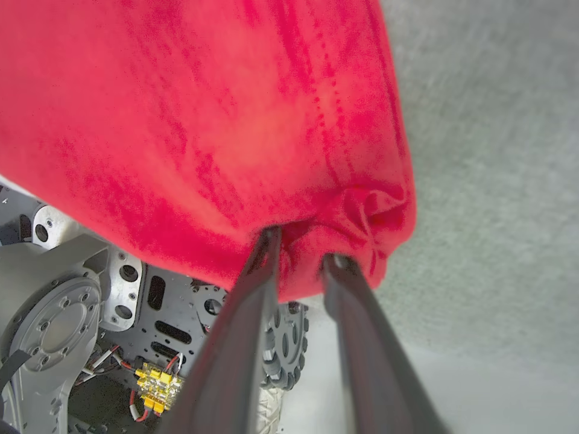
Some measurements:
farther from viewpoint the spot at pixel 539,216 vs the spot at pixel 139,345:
The spot at pixel 139,345.
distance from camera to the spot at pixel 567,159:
0.078 m.
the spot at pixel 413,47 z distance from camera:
0.075 m.
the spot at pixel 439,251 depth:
0.101 m.
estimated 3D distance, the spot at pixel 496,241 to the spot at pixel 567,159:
0.031 m.
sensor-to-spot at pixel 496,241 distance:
0.093 m.
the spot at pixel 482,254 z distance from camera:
0.097 m.
